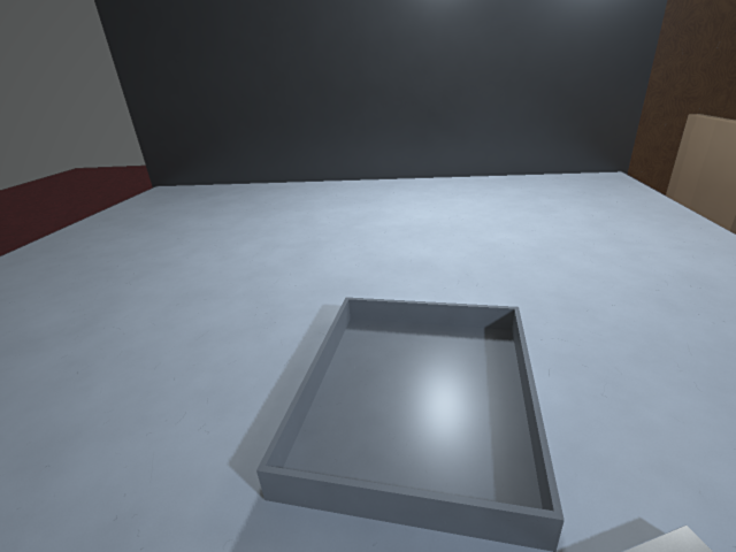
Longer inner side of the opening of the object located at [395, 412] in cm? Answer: about 18.4 centimetres
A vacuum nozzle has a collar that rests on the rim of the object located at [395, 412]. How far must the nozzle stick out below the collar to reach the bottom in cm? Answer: about 2.2 centimetres
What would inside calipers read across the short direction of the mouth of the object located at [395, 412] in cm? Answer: about 15.1 centimetres
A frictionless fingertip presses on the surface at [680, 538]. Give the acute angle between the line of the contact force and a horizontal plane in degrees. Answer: about 90 deg
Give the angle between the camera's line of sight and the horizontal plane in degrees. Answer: about 27 deg
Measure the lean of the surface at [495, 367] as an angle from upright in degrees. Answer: about 90 deg
